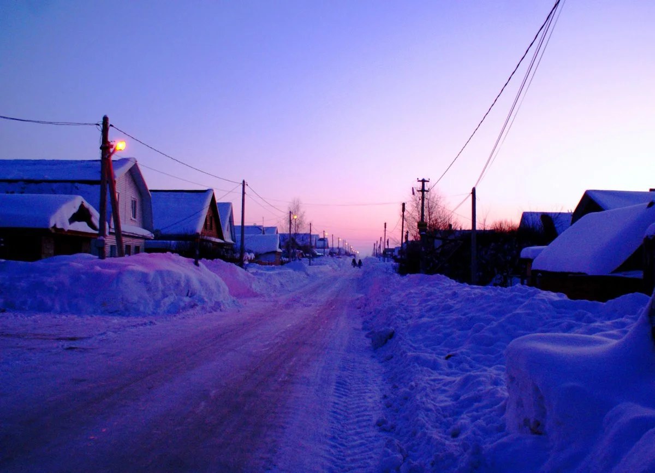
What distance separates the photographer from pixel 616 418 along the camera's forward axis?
294 centimetres

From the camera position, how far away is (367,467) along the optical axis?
447 cm

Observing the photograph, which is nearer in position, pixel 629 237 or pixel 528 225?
pixel 629 237

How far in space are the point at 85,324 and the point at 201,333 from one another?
2.99 metres

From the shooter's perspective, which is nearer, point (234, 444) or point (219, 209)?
point (234, 444)

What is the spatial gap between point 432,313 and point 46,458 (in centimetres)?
936

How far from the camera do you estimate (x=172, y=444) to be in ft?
15.4

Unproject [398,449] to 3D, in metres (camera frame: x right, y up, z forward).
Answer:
(0.71, -2.12, 4.66)

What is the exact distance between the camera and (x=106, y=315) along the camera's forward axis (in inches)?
520

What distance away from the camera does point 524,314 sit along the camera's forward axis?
8523mm

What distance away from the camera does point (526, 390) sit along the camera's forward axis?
3.95m

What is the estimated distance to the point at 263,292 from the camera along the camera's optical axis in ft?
78.8

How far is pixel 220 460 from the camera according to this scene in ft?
14.5

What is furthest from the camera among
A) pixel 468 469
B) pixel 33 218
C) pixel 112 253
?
pixel 112 253

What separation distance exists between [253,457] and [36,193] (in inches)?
1087

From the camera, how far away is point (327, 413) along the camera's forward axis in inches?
236

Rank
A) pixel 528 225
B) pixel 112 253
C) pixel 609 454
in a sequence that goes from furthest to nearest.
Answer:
1. pixel 528 225
2. pixel 112 253
3. pixel 609 454

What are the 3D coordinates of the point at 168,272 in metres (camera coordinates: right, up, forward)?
(-5.55, -1.25, 16.30)

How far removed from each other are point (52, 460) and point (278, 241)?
64.4 m

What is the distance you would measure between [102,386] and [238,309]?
10.2 meters

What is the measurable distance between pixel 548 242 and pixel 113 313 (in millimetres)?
30889

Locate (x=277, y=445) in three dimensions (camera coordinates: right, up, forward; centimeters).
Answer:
(-52, -216, 483)

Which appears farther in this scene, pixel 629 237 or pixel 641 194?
pixel 641 194
